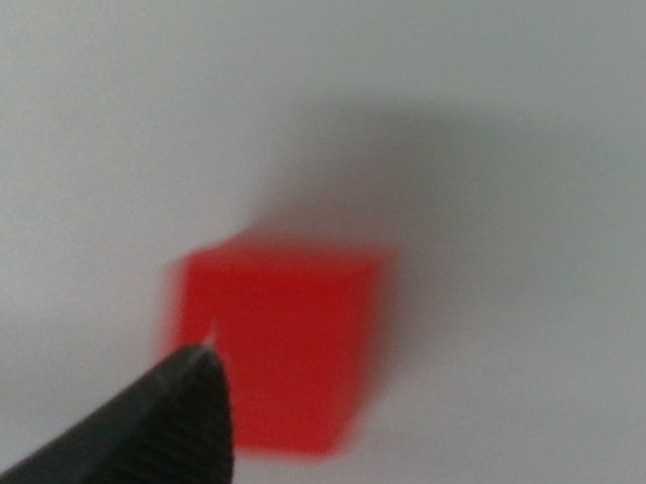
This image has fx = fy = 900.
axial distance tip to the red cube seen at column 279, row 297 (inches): 4
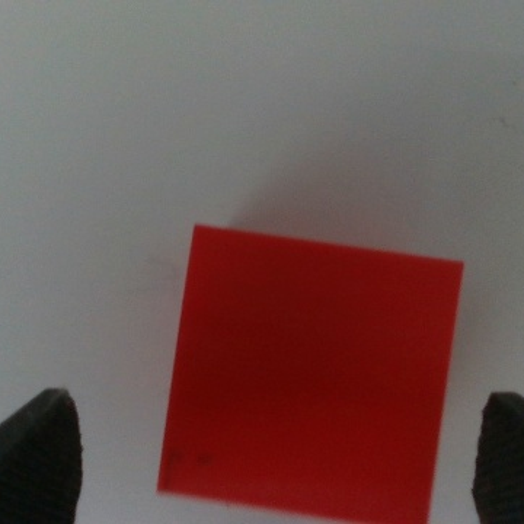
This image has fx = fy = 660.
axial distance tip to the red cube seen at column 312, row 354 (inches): 1
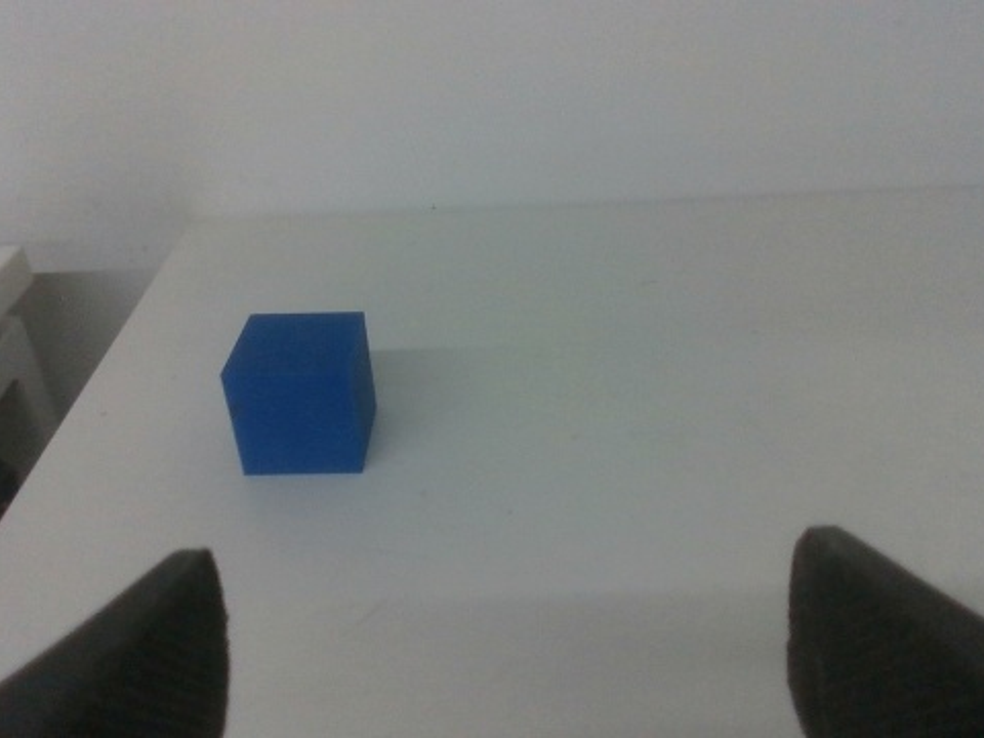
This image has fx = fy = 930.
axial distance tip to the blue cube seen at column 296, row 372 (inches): 9
